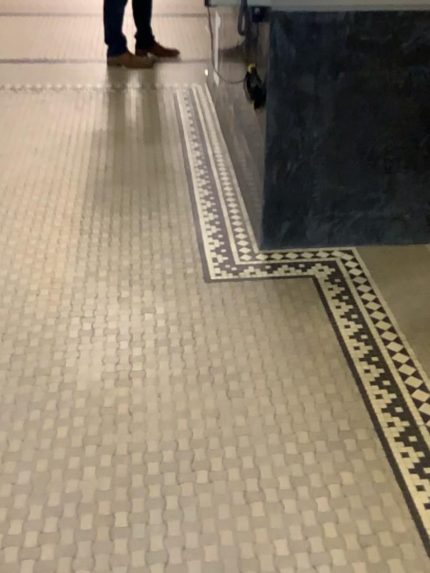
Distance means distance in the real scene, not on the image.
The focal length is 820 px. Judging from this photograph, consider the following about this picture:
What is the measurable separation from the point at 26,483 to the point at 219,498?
1.56ft

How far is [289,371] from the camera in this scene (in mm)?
2482

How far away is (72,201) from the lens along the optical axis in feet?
11.7

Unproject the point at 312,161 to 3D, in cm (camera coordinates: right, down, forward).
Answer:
(36, -46, 300)

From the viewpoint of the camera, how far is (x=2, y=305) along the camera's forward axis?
2.79 meters

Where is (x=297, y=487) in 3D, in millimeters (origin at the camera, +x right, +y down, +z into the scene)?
(203, 490, 2062)

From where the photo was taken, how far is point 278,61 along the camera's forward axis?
2.82 meters

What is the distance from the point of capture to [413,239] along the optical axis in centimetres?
318

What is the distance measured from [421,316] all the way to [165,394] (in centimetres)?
93

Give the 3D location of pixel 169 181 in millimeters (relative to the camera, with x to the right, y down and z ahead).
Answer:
(-211, -487, 3770)

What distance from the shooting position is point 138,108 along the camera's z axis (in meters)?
4.69

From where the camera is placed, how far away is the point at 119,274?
9.81 feet

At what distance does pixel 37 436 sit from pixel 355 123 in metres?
1.57

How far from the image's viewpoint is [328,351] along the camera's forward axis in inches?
101

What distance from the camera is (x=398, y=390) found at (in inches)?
94.4
